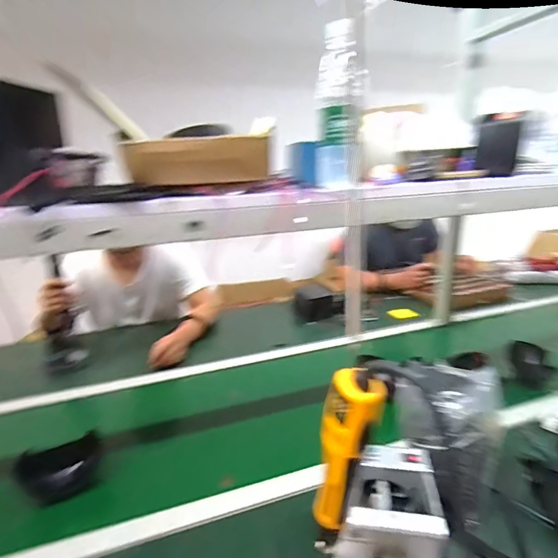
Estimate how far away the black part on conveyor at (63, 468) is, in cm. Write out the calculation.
Opposite edges: (16, 480), (102, 453)
True span: about 16.2 cm
Apparent span = sqrt((102 - 16)^2 + (480 - 453)^2) = 90 px
Focal length: about 360 px
Distance = focal length * true span / apparent span = 360 * 16.2 / 90 = 64.8 cm
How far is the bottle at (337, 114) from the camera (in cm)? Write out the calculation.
Opposite edges: (347, 18), (331, 188)
True span: about 25.7 cm
Apparent span = sqrt((347 - 331)^2 + (188 - 18)^2) = 171 px
Distance = focal length * true span / apparent span = 360 * 25.7 / 171 = 54.1 cm
